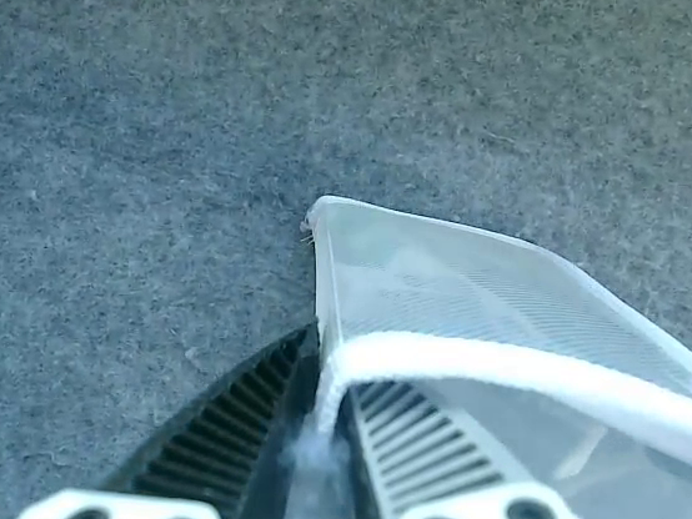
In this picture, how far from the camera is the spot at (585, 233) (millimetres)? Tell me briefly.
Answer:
About 307 mm from the camera.
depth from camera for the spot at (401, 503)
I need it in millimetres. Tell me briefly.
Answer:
82 mm or so.
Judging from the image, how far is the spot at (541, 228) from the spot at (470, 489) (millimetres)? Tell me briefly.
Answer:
It's about 246 mm.
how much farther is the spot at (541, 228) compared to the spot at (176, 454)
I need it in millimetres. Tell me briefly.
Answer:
That's about 216 mm.
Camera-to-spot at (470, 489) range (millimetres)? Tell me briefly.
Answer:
I'd say 82 mm.
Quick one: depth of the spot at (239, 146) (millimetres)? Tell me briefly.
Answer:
305 mm.
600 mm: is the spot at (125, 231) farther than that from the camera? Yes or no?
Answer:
No
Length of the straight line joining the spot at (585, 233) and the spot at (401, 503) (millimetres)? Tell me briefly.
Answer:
Around 260 mm, point to point.
